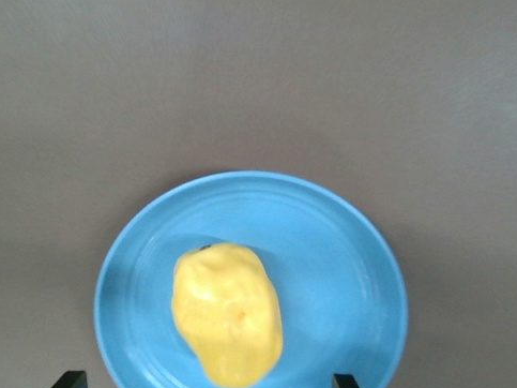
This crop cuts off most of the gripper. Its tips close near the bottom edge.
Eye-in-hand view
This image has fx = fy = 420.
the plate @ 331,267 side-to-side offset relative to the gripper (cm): 7.1 to the right
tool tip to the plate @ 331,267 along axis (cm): 10.7
